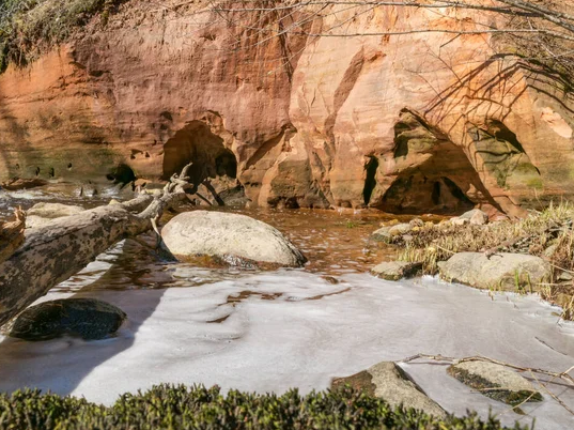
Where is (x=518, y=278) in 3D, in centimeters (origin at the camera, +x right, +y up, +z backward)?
(229, -63, -495)

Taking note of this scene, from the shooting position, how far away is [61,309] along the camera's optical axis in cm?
362

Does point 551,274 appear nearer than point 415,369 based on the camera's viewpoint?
No

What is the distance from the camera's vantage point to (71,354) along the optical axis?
3118 millimetres

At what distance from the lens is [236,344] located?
135 inches

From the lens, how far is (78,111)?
13.7 meters

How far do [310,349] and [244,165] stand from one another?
32.2ft

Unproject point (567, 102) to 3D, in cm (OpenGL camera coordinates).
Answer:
(431, 174, -771)

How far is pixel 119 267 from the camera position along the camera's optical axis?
586 cm

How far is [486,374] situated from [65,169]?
1428 cm

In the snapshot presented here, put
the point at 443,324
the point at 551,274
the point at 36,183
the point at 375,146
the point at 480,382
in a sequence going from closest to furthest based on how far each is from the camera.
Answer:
the point at 480,382 < the point at 443,324 < the point at 551,274 < the point at 375,146 < the point at 36,183

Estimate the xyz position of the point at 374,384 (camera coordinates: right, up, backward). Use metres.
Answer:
(0.47, -0.90, -2.67)

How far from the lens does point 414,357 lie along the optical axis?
3.18 m

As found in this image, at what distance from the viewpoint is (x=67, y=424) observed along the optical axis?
1862 mm

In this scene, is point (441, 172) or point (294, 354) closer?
point (294, 354)

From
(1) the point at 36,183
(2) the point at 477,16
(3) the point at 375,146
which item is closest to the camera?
(2) the point at 477,16

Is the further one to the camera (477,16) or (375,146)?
(375,146)

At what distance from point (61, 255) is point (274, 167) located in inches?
342

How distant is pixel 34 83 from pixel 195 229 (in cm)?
1012

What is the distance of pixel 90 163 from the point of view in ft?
47.3

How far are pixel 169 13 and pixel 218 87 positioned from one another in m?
2.31

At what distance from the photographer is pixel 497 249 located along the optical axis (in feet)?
18.5

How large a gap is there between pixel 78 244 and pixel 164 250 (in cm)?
206
